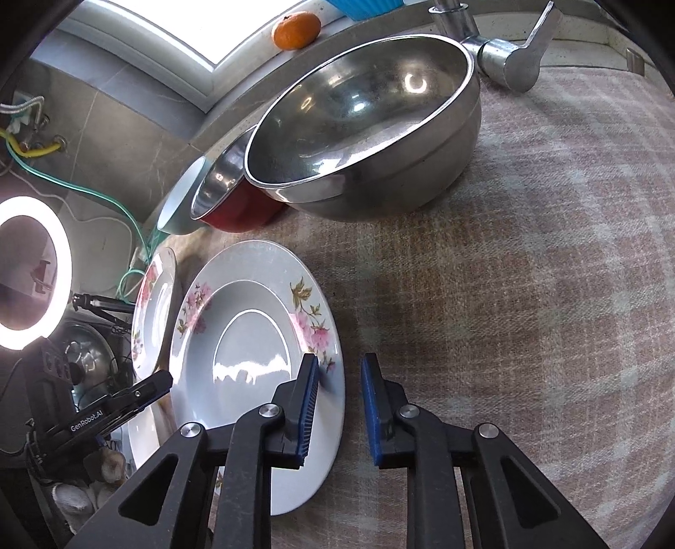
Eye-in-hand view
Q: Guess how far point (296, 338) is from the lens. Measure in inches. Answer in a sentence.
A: Point (296, 338) appears at a camera distance of 5.9 in.
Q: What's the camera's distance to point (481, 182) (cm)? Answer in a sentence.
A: Point (481, 182) sits 12.9 cm from the camera.
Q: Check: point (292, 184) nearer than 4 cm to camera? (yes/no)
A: No.
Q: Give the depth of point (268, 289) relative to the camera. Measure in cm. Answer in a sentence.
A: The distance from the camera to point (268, 289) is 16.5 cm.
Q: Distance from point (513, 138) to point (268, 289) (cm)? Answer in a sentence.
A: Measured in 3D, the distance from point (268, 289) to point (513, 138) is 19.4 cm.
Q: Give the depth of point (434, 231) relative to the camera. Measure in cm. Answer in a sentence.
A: Looking through the camera, point (434, 231) is about 13.9 cm away.
